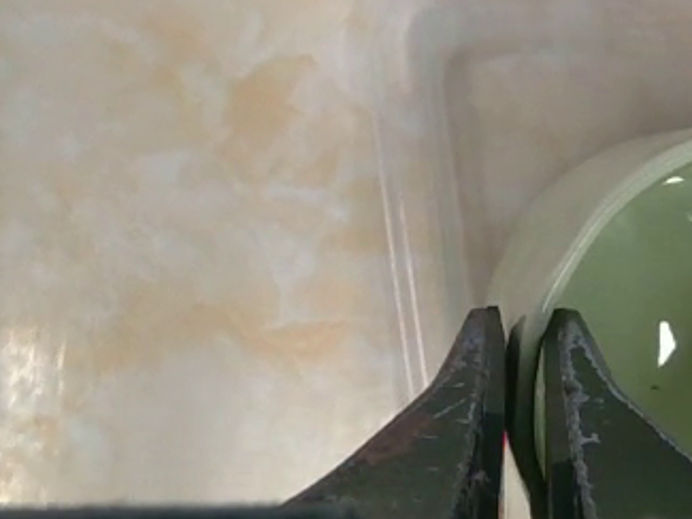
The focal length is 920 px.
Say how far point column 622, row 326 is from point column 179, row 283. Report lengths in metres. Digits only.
0.10
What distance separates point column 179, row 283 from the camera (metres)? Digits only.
0.22
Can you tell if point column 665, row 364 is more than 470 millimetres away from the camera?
No.
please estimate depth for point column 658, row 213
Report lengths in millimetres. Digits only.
188
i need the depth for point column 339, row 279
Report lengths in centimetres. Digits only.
22
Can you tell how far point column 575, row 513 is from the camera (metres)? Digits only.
0.07
